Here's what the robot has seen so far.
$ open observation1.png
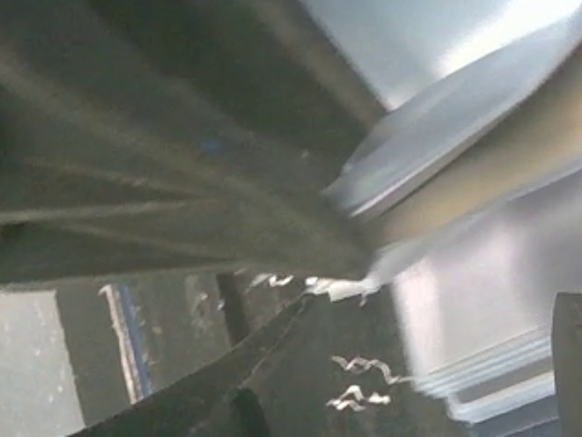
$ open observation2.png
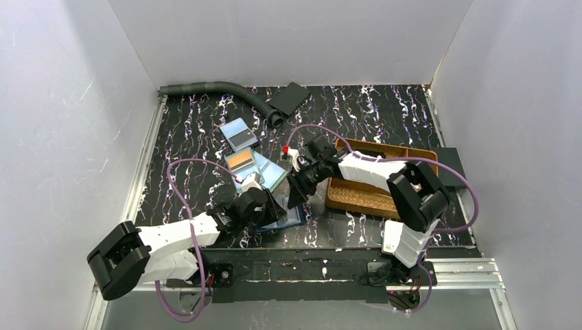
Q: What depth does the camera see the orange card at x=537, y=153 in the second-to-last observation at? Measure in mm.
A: 138
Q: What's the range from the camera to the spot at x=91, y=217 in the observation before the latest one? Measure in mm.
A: 165
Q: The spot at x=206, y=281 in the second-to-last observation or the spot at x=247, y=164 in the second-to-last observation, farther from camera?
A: spot at x=206, y=281 in the second-to-last observation
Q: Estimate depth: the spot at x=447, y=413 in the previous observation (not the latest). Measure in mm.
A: 226
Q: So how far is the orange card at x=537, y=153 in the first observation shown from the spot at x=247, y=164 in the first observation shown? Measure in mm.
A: 52
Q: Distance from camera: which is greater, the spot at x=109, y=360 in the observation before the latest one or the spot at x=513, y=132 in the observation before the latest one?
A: spot at x=109, y=360 in the observation before the latest one
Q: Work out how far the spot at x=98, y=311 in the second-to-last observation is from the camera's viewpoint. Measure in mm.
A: 370
